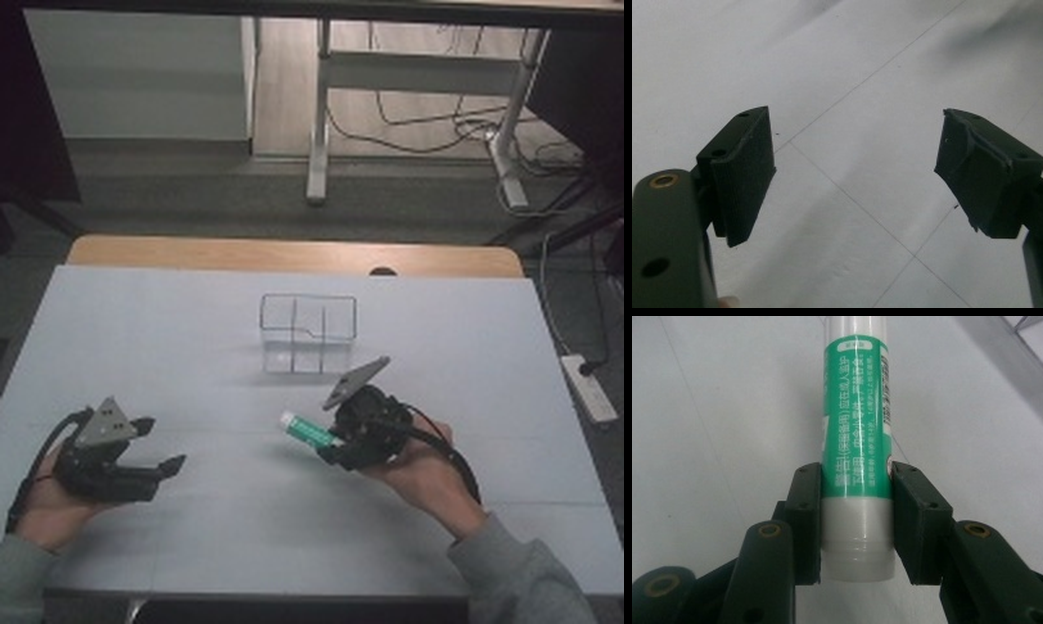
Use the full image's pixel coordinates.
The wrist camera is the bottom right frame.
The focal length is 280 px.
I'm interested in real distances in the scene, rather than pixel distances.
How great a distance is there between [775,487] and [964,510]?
97mm

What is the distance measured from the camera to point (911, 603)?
0.131m

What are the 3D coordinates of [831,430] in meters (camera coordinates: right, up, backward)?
(-0.002, 0.012, -0.086)

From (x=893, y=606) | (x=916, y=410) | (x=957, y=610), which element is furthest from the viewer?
(x=916, y=410)

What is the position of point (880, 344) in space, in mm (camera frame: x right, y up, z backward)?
(14, 41, -92)

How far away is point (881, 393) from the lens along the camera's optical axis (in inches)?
3.48

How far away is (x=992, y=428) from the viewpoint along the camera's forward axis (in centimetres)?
15.3

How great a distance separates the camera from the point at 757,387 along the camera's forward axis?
0.161m

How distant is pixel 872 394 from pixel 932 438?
0.077 metres

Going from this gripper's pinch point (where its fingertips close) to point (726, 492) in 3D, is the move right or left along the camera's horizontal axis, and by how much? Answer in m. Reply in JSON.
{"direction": "left", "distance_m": 0.065}

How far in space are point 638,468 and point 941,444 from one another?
0.541 feet

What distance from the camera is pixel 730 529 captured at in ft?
0.463

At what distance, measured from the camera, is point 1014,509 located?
142mm

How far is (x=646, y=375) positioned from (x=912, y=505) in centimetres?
17.5

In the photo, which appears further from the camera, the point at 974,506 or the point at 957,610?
the point at 974,506

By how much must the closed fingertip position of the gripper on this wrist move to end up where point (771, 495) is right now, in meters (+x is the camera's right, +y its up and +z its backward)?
(-0.041, -0.007, -0.033)

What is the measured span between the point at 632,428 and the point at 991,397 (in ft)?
0.669

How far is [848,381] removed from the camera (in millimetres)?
87

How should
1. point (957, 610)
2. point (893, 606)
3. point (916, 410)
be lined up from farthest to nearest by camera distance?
point (916, 410)
point (893, 606)
point (957, 610)

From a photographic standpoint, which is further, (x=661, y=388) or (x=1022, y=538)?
(x=661, y=388)

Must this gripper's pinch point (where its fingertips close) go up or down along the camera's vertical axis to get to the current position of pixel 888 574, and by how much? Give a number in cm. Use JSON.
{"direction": "down", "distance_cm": 2.5}

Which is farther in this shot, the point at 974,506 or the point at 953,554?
the point at 974,506

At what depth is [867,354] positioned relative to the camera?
0.291 ft

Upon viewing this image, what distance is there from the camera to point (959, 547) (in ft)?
0.214

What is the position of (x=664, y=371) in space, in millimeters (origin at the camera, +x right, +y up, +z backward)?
(-104, 59, -165)

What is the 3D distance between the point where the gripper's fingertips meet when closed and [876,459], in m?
0.031

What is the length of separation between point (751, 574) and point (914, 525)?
1.65 inches
